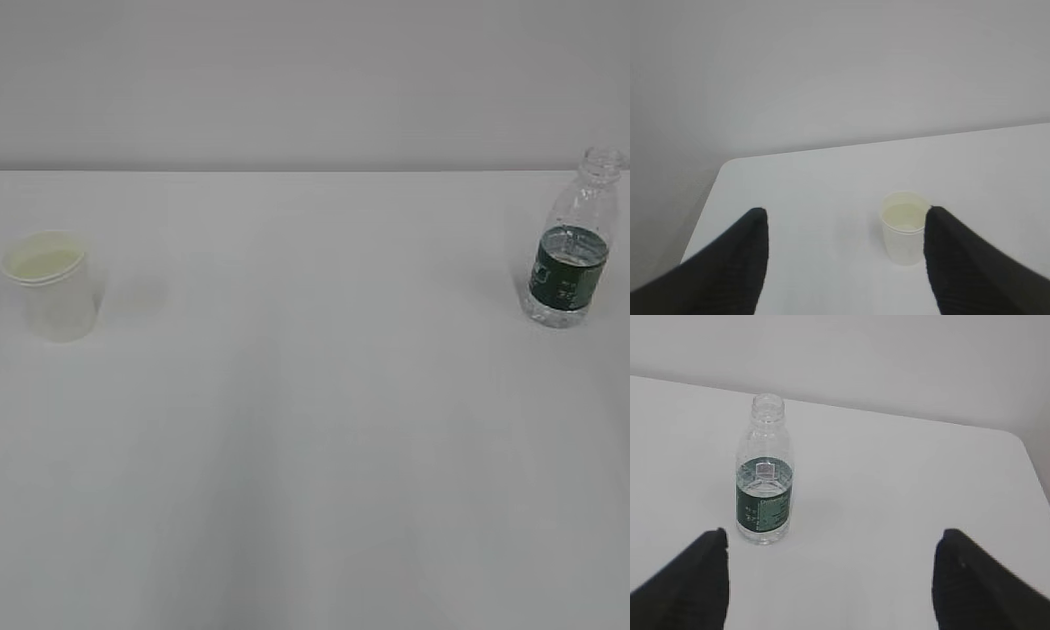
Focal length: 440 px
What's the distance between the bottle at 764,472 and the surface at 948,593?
32.8cm

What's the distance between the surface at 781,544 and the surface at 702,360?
35.9cm

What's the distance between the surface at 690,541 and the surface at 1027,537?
39.6cm

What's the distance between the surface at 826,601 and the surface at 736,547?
11.4cm

